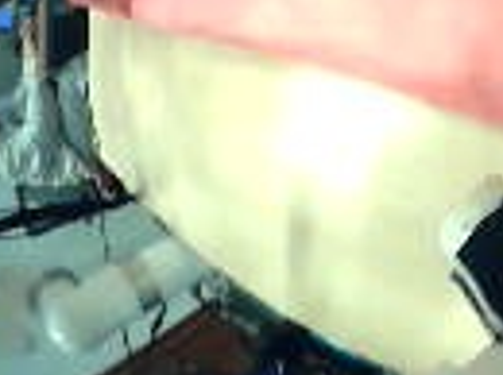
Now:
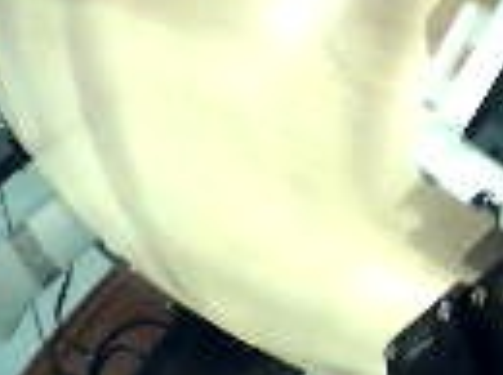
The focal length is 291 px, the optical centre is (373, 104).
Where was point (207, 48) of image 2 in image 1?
[419, 110]
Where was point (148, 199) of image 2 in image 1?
[334, 206]
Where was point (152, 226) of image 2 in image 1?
[322, 232]
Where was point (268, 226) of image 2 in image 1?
[431, 200]
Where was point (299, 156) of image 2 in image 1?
[457, 154]
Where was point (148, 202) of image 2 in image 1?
[331, 210]
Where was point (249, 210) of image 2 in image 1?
[421, 192]
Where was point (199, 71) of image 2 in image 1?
[412, 120]
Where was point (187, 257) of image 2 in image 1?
[346, 252]
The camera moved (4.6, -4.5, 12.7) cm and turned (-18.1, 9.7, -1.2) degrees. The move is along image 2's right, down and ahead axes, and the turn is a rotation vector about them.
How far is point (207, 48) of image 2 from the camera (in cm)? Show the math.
Same point in image 1: (419, 110)
Lens distortion: too large to triangulate
Estimated depth ≈ 7.6 cm
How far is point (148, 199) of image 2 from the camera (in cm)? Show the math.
Same point in image 1: (334, 206)
Lens distortion: too large to triangulate
Estimated depth ≈ 13.5 cm
